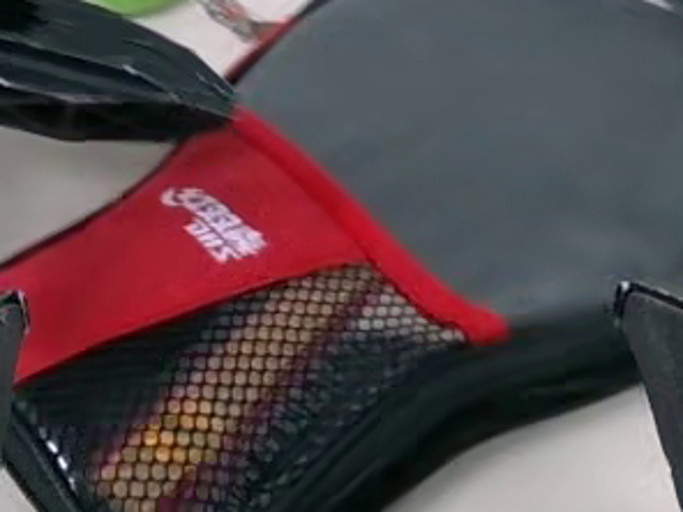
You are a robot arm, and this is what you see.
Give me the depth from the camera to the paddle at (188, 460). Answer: ~22.9cm
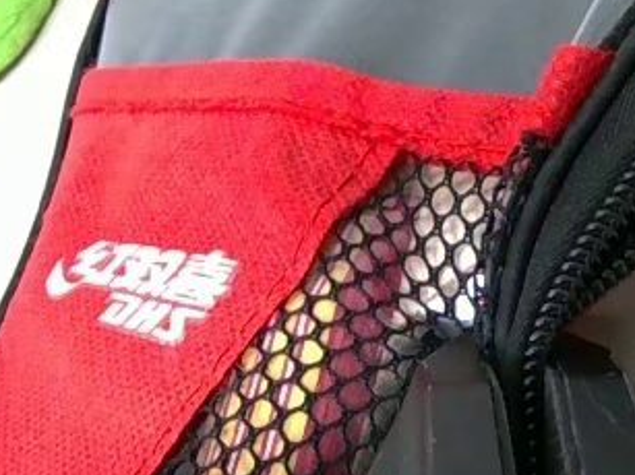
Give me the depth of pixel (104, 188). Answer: ~14.1cm
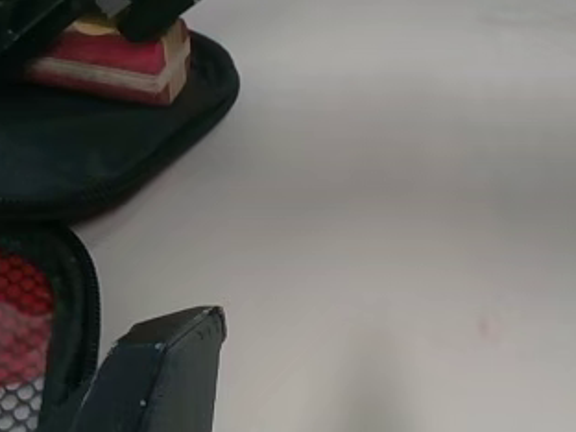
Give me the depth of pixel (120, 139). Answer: ~22.7cm
